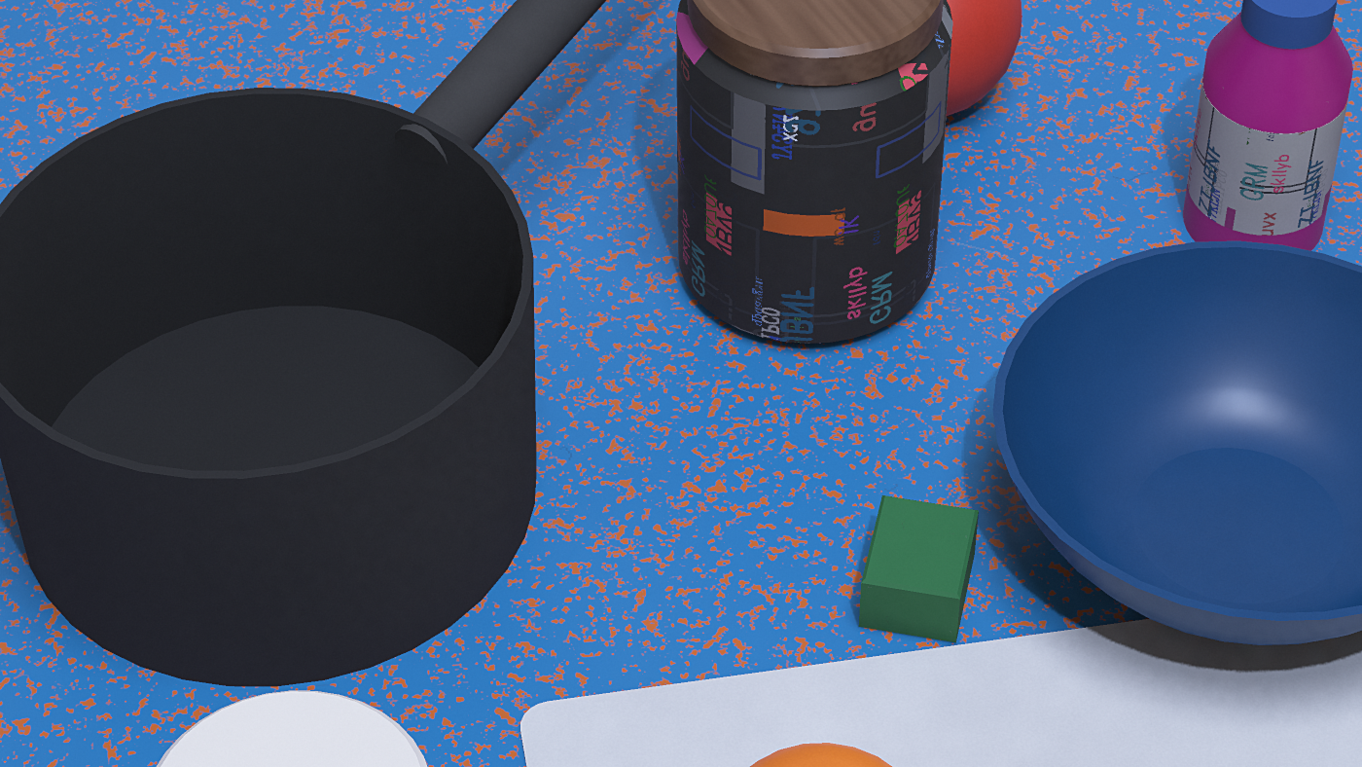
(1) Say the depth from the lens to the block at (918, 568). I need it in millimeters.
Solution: 950 mm
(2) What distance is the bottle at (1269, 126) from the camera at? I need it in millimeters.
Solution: 1031 mm
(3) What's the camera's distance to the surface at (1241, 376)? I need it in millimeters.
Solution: 1015 mm
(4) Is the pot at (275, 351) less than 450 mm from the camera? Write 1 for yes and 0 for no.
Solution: 0
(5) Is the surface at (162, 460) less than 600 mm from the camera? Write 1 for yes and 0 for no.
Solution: 0
